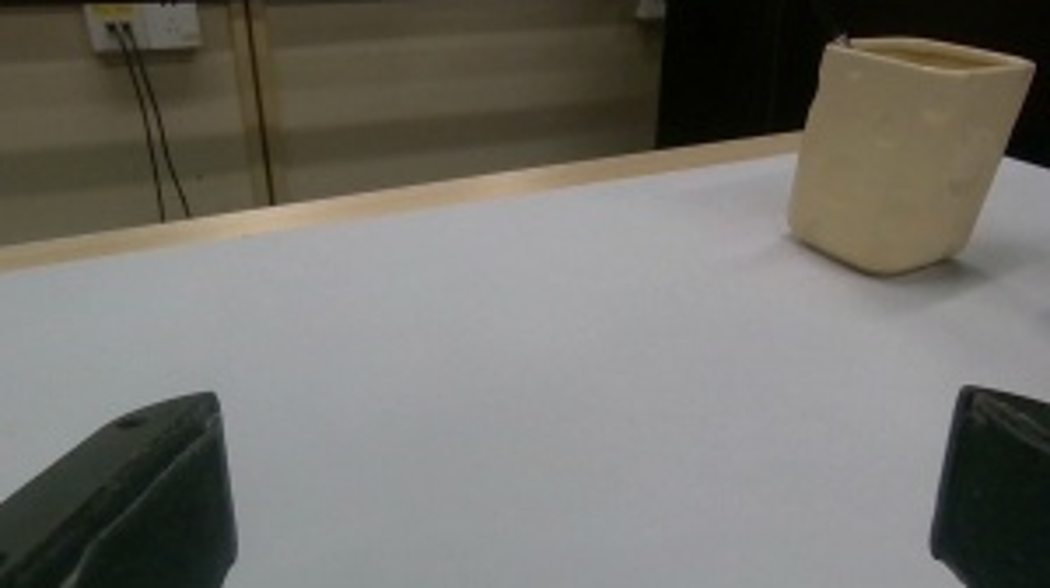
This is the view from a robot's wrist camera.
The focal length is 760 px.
Q1. Scanning the image column by column from right to left, which do you reach first, the cup or the socket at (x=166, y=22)?
(1) the socket
(2) the cup
A1. 2

Q2. To make the cup as far from the camera as the socket, which way would the cup need to move, toward the camera or away from the camera?
(1) toward the camera
(2) away from the camera
A2. 2

Q3. If you cropped inward from the left edge of this photo, which would be cut off first, the cup or the socket?
(1) the cup
(2) the socket
A3. 2

